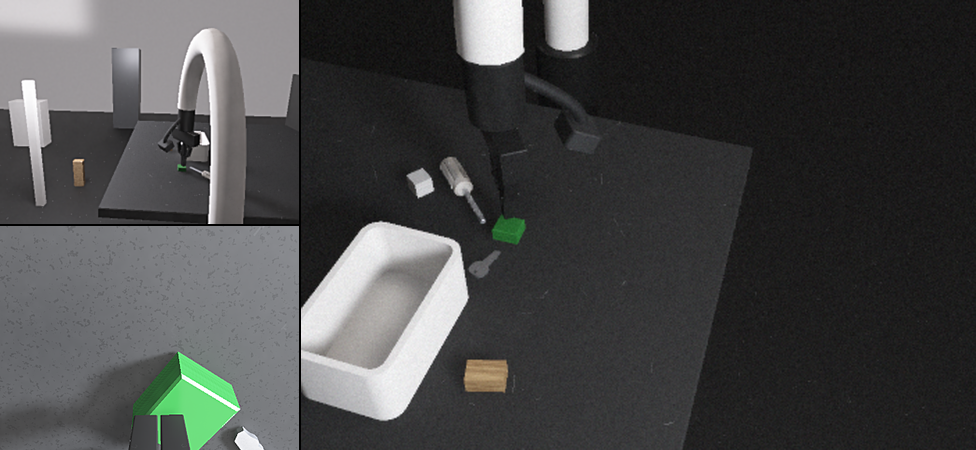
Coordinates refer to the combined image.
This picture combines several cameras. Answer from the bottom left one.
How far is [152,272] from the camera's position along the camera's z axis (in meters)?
0.108

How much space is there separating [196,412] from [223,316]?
3.4 centimetres

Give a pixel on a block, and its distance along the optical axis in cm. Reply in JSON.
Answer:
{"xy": [189, 399], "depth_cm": 11.0}

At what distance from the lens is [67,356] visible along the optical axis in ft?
0.398

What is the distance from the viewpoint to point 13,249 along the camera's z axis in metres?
0.104

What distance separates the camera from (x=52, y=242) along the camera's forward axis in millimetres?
104

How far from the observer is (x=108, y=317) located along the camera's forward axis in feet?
0.375

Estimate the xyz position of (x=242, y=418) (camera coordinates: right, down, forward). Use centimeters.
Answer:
(3.7, 3.2, 13.4)

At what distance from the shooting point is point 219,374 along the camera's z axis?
12.5cm

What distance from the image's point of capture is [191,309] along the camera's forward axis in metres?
0.113

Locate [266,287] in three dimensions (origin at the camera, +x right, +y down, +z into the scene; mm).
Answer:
(38, -16, 110)

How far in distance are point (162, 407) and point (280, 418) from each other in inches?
2.14

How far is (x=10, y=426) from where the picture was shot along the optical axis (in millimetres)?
136
